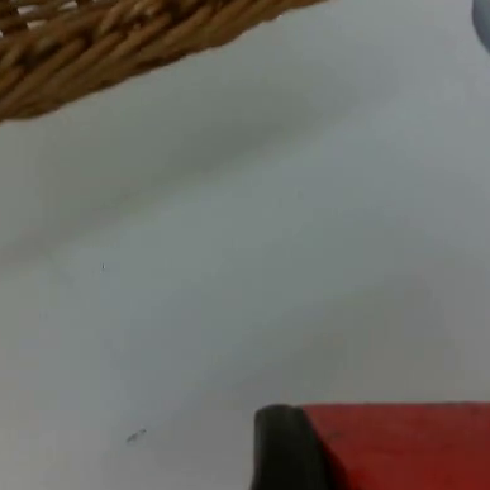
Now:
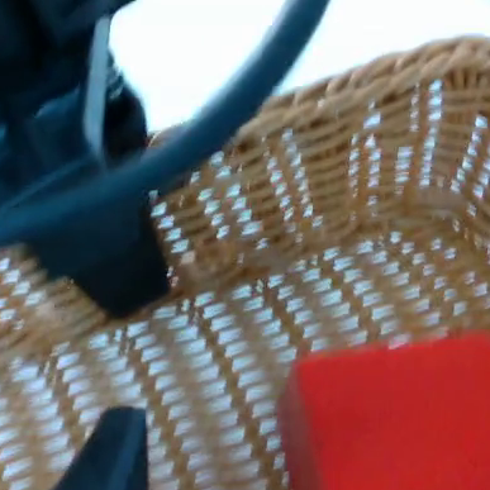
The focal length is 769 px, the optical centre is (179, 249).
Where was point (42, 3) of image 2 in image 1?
out of view
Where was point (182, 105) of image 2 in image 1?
out of view
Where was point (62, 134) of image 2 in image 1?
out of view
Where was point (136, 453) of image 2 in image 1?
on the gripper
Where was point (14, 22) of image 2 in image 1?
out of view
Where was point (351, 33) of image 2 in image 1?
out of view
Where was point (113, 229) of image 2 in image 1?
out of view
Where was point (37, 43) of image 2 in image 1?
out of view
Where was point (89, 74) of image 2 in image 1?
out of view
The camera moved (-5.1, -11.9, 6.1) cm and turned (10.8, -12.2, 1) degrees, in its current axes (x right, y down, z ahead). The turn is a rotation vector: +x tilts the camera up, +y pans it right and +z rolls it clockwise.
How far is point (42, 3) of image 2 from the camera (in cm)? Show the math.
Same point in image 1: out of view, so can't triangulate
Estimated depth ≈ 16.6 cm
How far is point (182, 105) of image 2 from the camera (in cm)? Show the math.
Same point in image 1: out of view, so can't triangulate
Estimated depth ≈ 57.7 cm
